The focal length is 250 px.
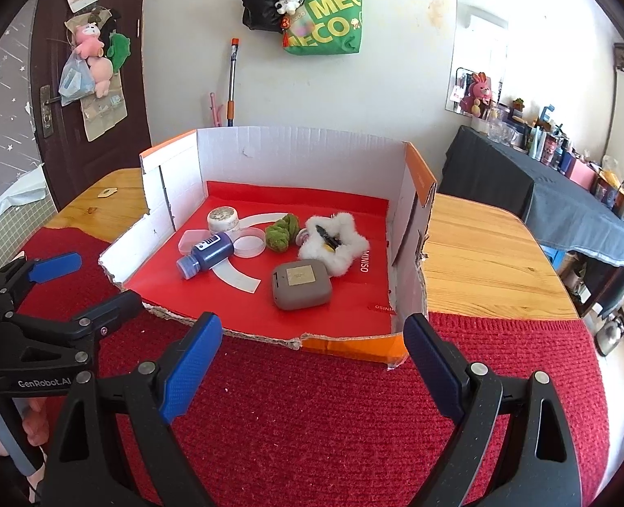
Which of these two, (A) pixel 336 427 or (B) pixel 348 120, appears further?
(B) pixel 348 120

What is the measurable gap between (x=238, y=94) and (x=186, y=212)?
1.116 metres

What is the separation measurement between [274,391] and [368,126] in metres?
1.224

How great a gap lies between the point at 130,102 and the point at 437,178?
1.864 m

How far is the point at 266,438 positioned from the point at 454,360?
0.417 feet

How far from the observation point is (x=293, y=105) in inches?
43.02

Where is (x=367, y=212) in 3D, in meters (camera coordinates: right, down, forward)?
(0.070, -0.051, 0.309)

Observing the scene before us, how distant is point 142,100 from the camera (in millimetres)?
1111

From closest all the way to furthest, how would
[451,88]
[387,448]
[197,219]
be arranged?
[387,448] → [197,219] → [451,88]

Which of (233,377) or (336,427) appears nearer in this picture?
(336,427)

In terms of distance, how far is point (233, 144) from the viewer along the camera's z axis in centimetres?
28.7

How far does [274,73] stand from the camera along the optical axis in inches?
38.97

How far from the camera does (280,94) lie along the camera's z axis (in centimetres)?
105.9

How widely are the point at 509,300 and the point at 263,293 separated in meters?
0.272

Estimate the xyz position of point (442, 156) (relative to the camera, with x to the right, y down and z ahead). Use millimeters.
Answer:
(675, -498, 1104)

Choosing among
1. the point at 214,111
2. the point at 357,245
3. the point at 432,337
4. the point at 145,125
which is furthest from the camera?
the point at 145,125

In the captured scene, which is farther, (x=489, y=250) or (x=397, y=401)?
(x=489, y=250)

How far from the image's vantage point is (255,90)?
1058 mm

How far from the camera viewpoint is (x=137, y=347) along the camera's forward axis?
0.165 meters

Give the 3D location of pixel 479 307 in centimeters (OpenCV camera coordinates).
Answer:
(17.4, 5.7, 21.6)

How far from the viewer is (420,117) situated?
1.005 m

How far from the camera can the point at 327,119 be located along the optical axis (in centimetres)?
111.3

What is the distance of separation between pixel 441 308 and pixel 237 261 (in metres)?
0.209
